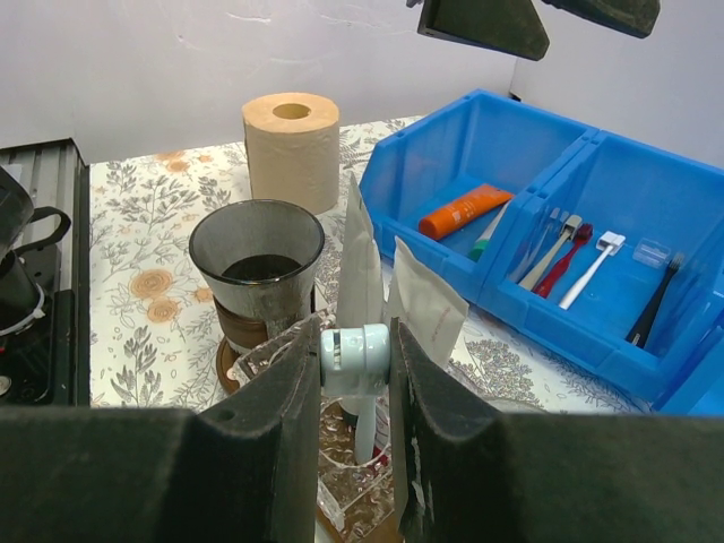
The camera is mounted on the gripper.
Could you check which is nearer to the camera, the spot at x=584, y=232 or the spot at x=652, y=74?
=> spot at x=584, y=232
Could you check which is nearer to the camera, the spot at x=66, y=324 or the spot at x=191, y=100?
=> spot at x=66, y=324
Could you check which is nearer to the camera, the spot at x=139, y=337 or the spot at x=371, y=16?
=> spot at x=139, y=337
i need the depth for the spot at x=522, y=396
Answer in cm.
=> 36.1
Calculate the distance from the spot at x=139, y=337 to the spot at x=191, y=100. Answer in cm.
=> 40.3
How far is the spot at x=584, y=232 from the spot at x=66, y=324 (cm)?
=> 53.0
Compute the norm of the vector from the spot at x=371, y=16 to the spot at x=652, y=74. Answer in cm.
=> 40.2
